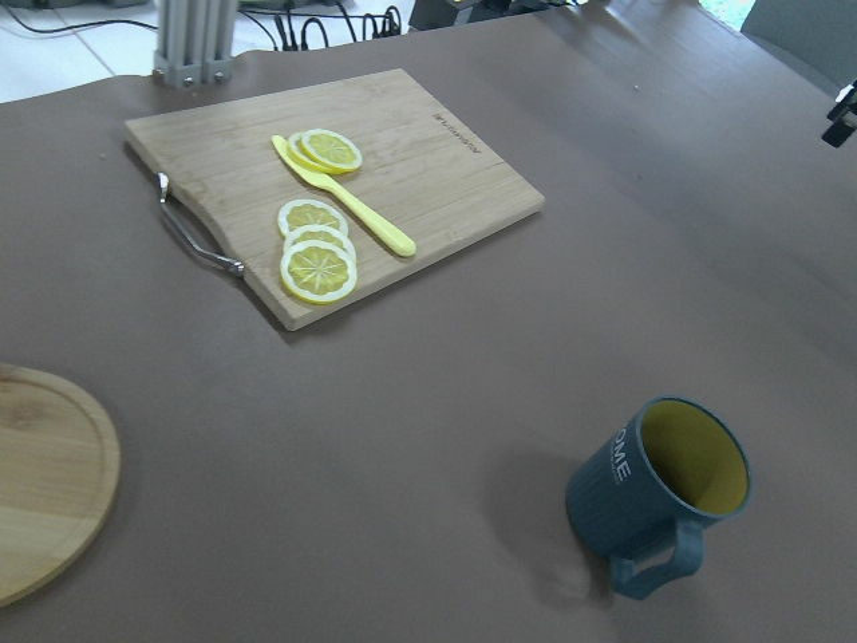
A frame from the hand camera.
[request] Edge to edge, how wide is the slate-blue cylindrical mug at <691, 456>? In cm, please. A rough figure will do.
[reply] 8 cm
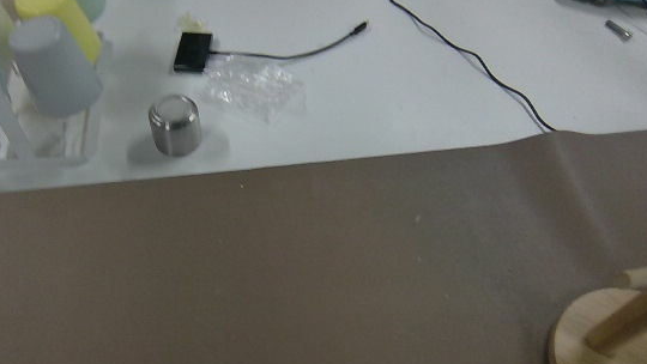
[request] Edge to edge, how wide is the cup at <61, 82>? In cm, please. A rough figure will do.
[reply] 7 cm
